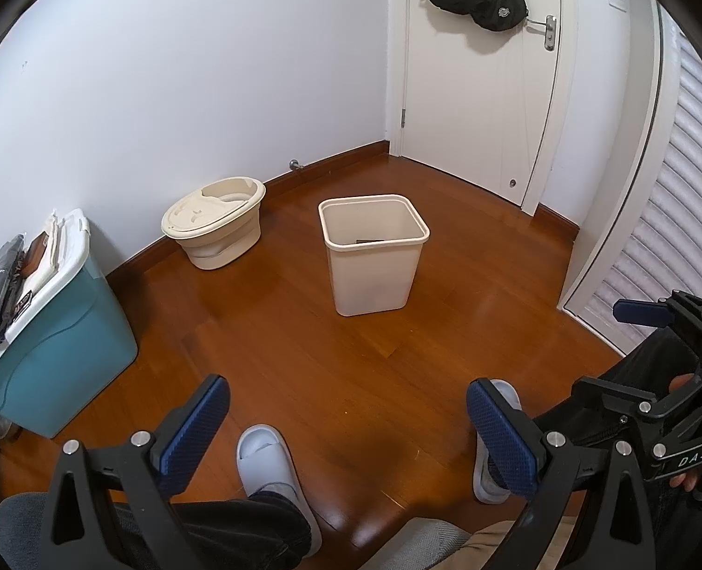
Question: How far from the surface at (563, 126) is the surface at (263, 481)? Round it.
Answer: 156 centimeters

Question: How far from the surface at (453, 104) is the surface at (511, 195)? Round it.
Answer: 54 centimeters

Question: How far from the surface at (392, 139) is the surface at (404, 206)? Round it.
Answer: 106 centimeters

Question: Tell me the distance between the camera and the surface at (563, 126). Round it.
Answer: 83 centimeters

